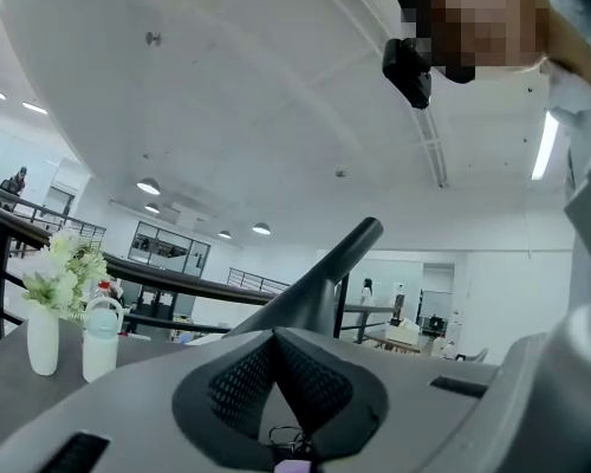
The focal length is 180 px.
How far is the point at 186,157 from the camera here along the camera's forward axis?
361.1 cm

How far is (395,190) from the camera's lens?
3.709 meters

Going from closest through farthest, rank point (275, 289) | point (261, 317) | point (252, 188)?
point (261, 317)
point (252, 188)
point (275, 289)

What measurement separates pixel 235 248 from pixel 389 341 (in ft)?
20.483

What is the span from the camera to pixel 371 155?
3.070m

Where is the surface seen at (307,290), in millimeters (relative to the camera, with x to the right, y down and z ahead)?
(17, 71, 232)

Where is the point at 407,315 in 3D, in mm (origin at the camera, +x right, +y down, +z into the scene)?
(2916, 1999, 4068)

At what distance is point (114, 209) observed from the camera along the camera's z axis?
14.701ft

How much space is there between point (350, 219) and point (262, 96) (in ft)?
10.310

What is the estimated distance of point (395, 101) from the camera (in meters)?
1.965

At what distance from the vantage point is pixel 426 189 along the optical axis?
331.5 cm

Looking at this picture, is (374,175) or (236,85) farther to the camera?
(374,175)

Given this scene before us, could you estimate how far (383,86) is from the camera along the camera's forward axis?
182.3 centimetres

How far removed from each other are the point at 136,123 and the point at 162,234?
417.2cm

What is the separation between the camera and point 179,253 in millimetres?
5772

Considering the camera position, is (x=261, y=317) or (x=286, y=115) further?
(x=286, y=115)

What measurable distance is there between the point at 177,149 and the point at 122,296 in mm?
6133

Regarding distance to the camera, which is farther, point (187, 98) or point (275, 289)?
point (275, 289)

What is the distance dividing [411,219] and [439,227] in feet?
1.833

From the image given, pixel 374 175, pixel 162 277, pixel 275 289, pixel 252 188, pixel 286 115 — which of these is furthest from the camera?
pixel 275 289

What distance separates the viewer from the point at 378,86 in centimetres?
184.1

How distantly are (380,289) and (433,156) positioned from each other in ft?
11.376

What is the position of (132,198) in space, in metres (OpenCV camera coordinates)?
(-5.685, -1.403, 4.758)
